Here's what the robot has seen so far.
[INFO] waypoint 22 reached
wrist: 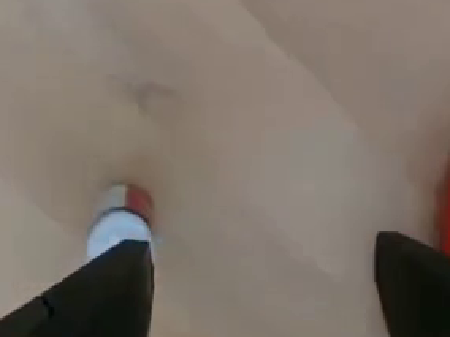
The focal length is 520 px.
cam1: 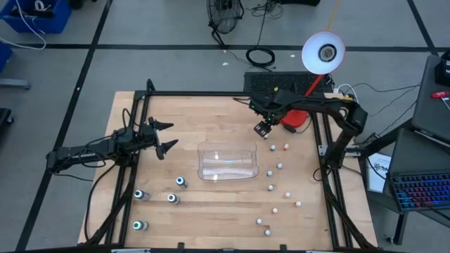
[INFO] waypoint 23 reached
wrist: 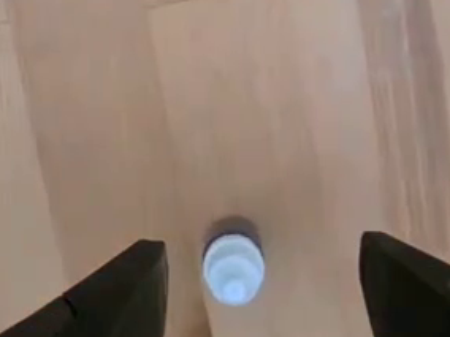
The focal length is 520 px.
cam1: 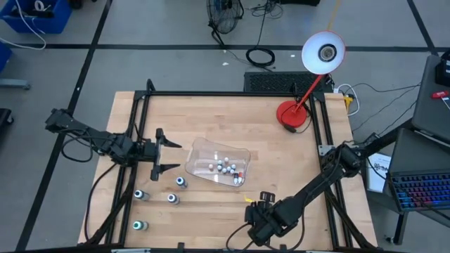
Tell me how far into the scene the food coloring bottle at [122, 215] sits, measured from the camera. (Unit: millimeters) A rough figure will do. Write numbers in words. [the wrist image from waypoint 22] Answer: one hundred fifty-five millimetres
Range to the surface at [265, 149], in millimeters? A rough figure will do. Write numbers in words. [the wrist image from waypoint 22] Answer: one hundred sixty-nine millimetres
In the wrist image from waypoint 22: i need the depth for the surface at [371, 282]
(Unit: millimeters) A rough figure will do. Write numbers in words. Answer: one hundred ninety-three millimetres
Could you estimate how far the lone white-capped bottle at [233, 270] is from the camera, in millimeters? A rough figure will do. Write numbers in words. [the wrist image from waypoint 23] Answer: one hundred forty-seven millimetres
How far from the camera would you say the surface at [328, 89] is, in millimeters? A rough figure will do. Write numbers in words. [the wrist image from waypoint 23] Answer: one hundred seventy-one millimetres
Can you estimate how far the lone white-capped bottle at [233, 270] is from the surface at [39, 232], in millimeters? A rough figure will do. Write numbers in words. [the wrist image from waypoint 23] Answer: seventy-four millimetres
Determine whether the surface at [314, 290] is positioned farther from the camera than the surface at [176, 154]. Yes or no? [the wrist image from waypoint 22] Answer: yes
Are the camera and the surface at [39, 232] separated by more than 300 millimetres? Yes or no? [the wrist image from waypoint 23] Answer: no
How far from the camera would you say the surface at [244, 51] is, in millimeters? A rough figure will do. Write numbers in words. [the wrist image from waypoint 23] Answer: one hundred seventy millimetres
